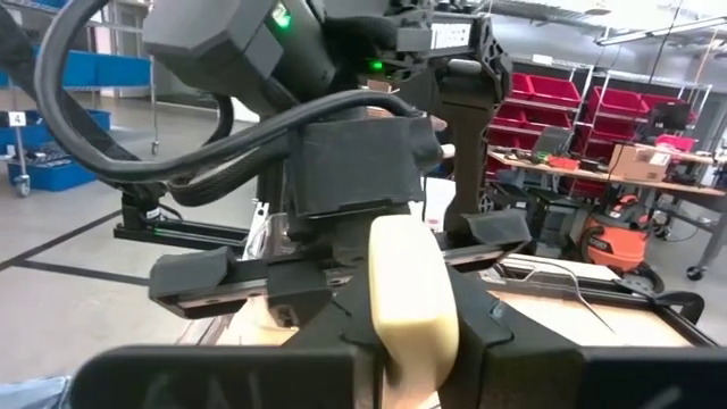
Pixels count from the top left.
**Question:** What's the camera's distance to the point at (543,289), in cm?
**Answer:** 67.0cm

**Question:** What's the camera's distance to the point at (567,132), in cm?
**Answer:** 350.5cm

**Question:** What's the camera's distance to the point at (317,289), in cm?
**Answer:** 16.4cm

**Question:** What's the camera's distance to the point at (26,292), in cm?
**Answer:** 177.7cm

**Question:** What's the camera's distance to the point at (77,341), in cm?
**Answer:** 152.4cm

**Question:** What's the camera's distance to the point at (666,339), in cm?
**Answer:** 58.7cm

